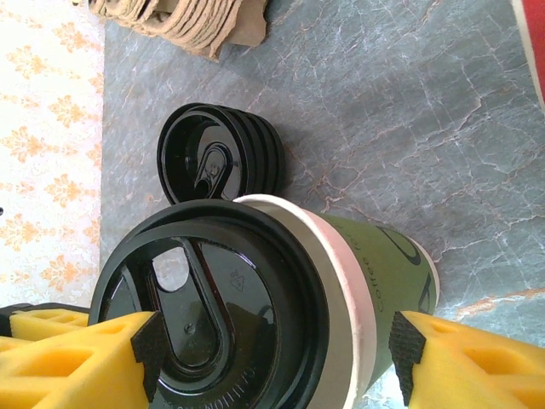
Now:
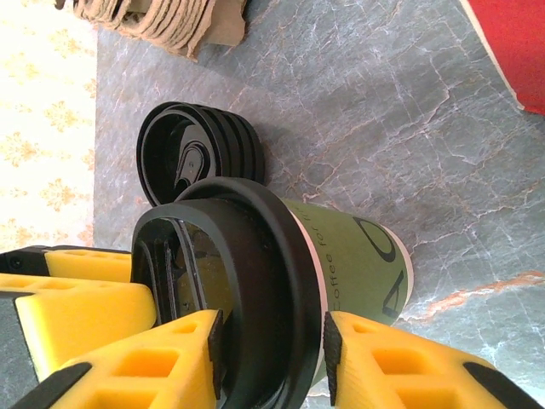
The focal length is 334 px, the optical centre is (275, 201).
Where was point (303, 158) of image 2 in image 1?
[326, 161]
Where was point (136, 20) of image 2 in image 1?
[159, 20]
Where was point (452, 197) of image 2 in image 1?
[483, 204]
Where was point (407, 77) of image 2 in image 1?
[437, 84]
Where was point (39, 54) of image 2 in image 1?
[45, 47]
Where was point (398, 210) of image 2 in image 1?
[426, 215]
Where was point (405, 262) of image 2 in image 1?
[431, 268]
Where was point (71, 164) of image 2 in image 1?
[76, 160]
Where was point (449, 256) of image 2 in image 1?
[478, 262]
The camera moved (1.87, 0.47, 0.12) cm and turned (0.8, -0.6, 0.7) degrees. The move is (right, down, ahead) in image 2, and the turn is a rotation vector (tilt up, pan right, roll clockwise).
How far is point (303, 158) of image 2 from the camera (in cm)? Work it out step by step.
Same point in image 1: (326, 161)
Lens distortion: small
Without the rotation = (326, 161) rotated by (-0.8, 0.6, -0.7) degrees = (329, 165)
Disparity in x = 329 - 303 = 26 px
Pixels from centre = 329 - 275 = 54 px
Depth = (focal length * move right - pixels from centre * move ahead) / disparity = (334 * 1.87 - 54 * 0.12) / 26 = (624.58 - 6.48) / 26 = 618.1 / 26 = 23.8 cm
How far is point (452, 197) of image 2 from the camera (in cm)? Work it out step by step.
Same point in image 1: (483, 204)
Lens distortion: small
Without the rotation = (483, 204) rotated by (-0.8, 0.6, -0.7) degrees = (488, 206)
Disparity in x = 488 - 452 = 36 px
Pixels from centre = 488 - 275 = 213 px
Depth = (focal length * move right - pixels from centre * move ahead) / disparity = (334 * 1.87 - 213 * 0.12) / 36 = (624.58 - 25.56) / 36 = 599.02 / 36 = 16.6 cm
